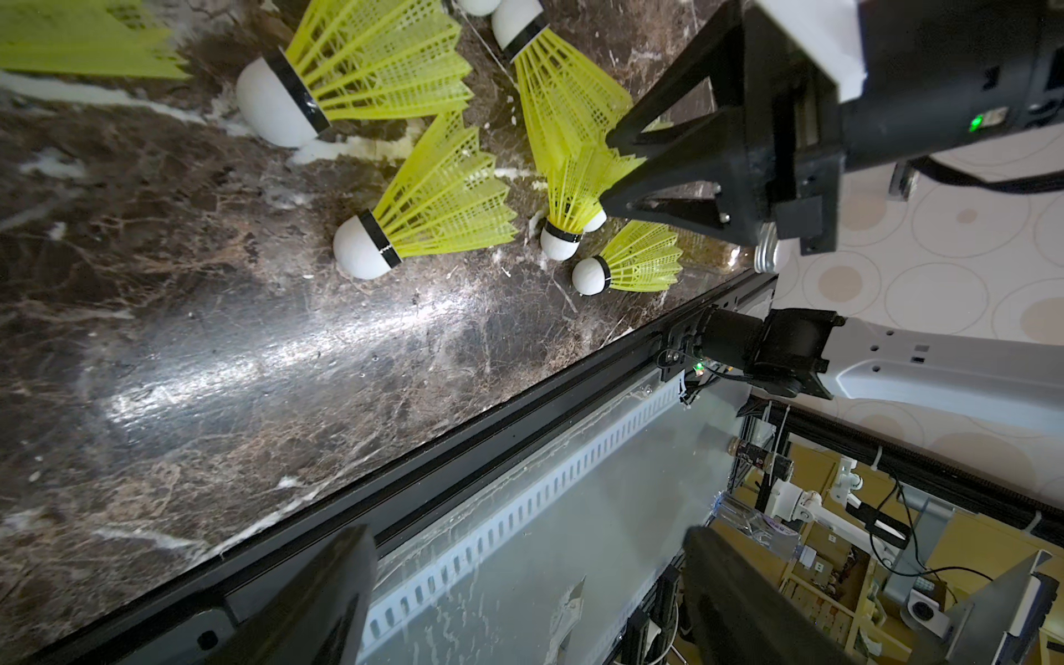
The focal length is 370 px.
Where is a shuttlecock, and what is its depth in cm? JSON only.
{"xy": [371, 63], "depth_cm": 13.0}
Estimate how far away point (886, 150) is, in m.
0.14
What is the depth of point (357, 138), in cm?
16.9
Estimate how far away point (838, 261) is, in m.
0.62
